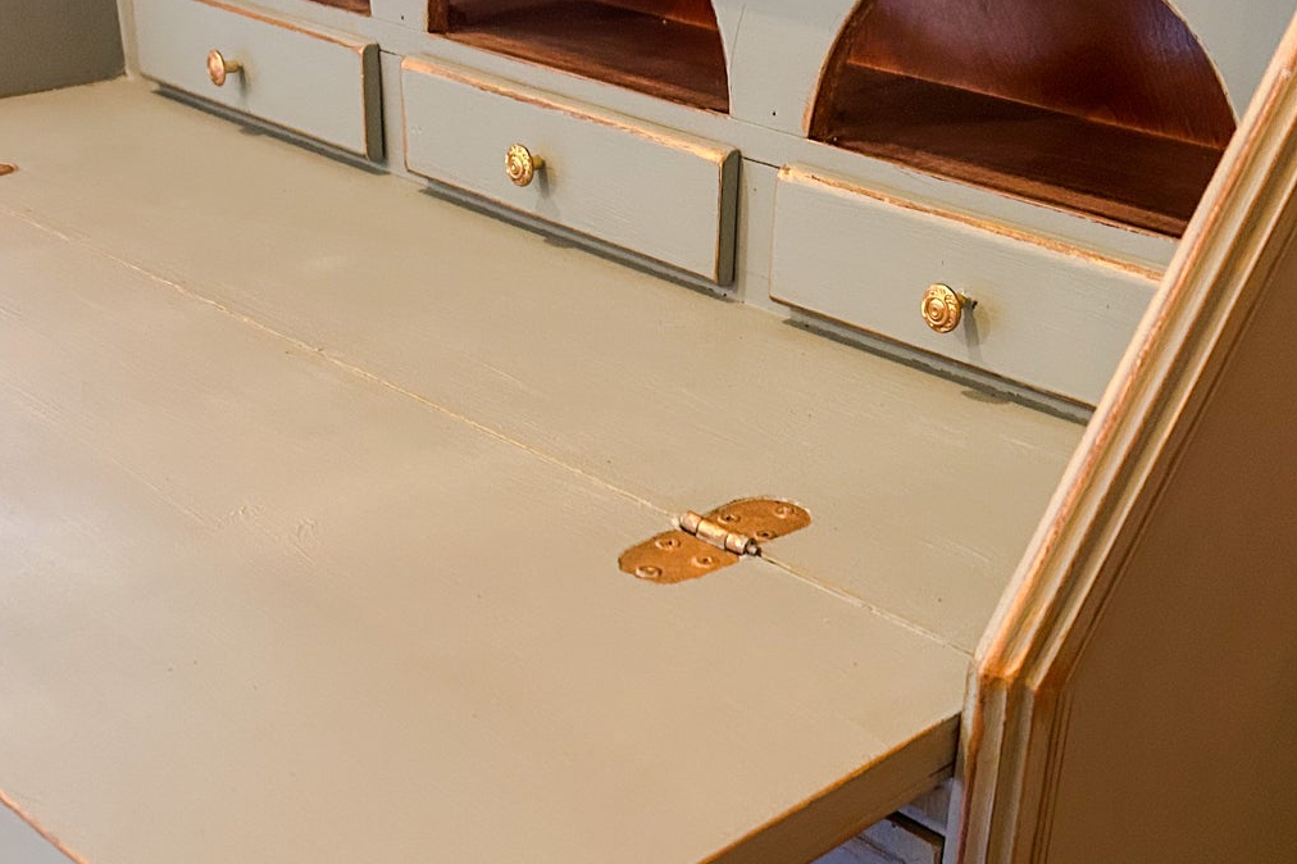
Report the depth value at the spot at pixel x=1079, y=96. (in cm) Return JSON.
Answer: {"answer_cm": 137.1}
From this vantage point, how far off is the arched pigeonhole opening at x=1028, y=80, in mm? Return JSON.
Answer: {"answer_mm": 1386}
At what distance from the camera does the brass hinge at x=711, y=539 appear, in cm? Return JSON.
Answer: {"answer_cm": 108.3}
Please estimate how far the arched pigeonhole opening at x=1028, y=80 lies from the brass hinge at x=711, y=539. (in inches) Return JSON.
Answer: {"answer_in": 17.1}
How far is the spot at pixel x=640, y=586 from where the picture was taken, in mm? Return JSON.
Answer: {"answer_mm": 1051}
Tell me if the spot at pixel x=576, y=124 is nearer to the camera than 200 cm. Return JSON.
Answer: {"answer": true}
